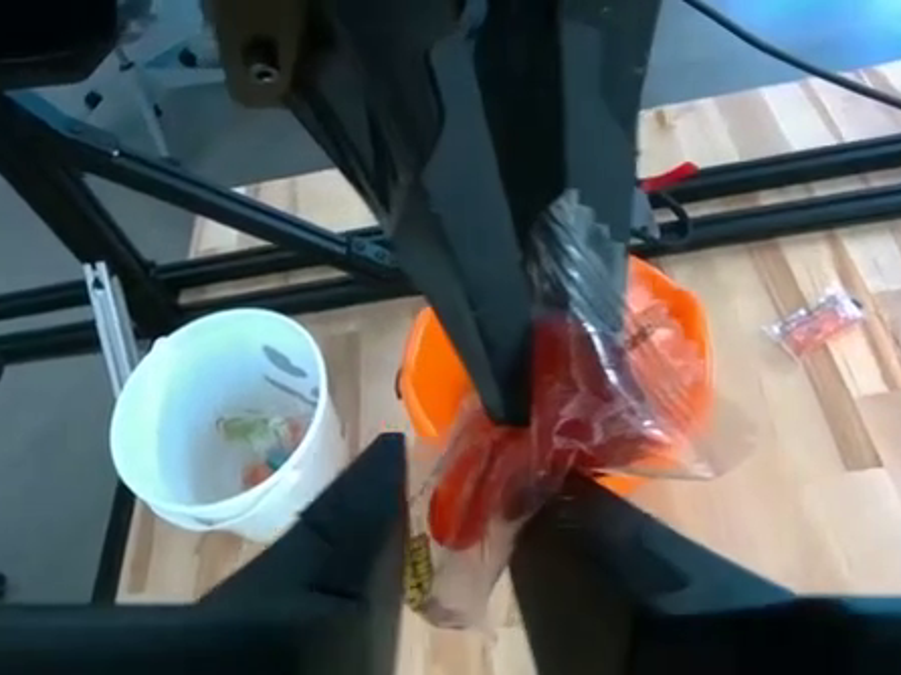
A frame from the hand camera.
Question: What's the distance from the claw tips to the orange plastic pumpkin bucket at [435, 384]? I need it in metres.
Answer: That's about 0.293 metres.

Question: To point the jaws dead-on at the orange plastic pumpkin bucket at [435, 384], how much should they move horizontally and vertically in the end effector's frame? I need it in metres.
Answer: Move 0.006 metres to the right and 0.100 metres down.

